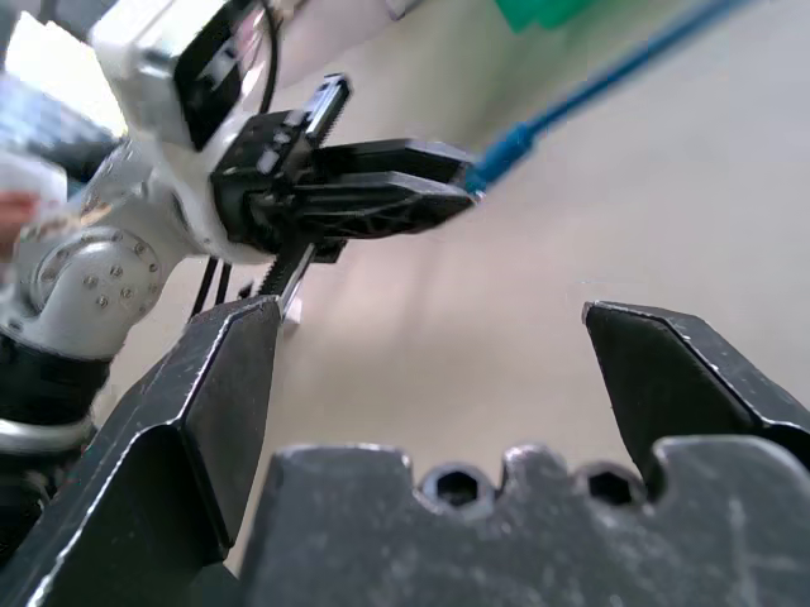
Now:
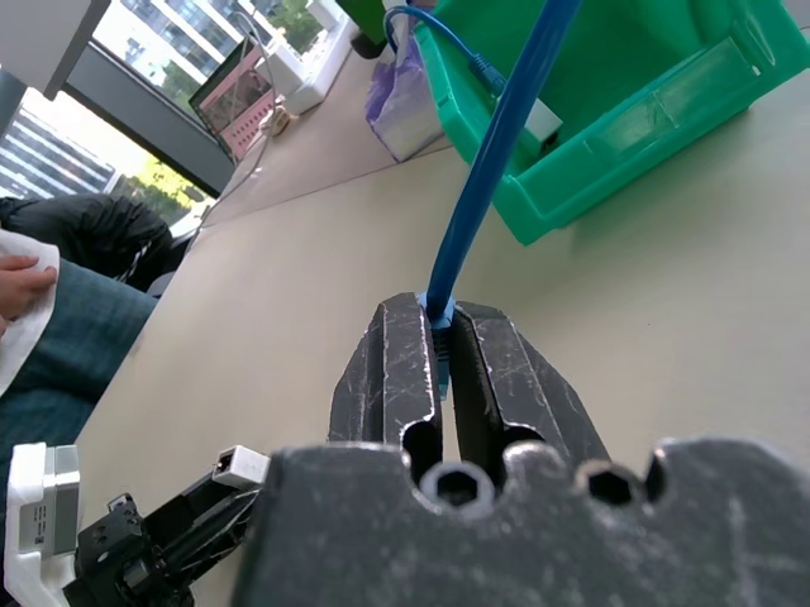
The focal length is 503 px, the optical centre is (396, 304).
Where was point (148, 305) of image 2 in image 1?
hidden
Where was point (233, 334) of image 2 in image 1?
hidden
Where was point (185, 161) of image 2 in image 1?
hidden
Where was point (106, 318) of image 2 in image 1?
hidden
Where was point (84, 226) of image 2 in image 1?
hidden
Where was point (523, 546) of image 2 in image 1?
on the gripper
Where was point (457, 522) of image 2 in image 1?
on the gripper
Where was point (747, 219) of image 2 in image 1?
out of view
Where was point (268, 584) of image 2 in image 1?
on the gripper
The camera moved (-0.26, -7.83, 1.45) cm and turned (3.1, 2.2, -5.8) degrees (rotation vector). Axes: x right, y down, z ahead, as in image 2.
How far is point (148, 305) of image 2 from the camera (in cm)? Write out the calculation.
Same point in image 1: hidden, so can't triangulate
Depth by eye: about 72.1 cm
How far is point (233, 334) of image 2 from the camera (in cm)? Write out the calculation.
Same point in image 1: hidden, so can't triangulate
Depth by eye: about 45.1 cm
